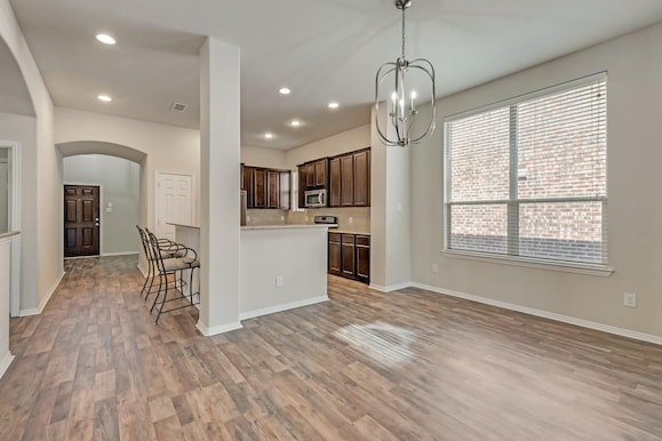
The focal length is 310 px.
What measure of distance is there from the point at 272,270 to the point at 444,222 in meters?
2.66

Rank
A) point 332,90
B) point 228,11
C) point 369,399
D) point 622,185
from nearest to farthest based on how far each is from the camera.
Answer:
point 369,399 < point 228,11 < point 622,185 < point 332,90

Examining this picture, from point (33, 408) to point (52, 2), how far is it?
10.0 ft

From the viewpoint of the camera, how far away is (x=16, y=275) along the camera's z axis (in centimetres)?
345

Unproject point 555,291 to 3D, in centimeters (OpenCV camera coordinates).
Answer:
(254, 81, 361)

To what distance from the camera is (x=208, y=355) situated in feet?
8.58

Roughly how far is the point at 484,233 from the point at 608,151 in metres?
1.58

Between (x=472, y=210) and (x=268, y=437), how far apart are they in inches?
151

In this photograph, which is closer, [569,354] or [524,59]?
[569,354]

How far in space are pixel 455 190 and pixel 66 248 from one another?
9.55 m

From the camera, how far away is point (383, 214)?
188 inches

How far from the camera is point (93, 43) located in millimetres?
3018

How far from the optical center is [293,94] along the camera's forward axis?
4456 mm

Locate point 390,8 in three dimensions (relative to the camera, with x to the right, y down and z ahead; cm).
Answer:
(51, -184, 261)

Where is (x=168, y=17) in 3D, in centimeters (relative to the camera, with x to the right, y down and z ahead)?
(-146, -183, 265)

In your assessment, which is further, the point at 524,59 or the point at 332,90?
the point at 332,90

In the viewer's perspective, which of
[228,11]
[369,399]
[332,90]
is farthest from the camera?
[332,90]

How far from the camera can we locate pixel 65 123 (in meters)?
4.80

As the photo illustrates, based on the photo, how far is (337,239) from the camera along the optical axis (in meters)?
5.87

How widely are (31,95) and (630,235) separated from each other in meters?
6.42

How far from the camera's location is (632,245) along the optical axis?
3.12 m

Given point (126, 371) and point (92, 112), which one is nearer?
point (126, 371)

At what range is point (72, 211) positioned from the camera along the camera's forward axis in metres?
7.97
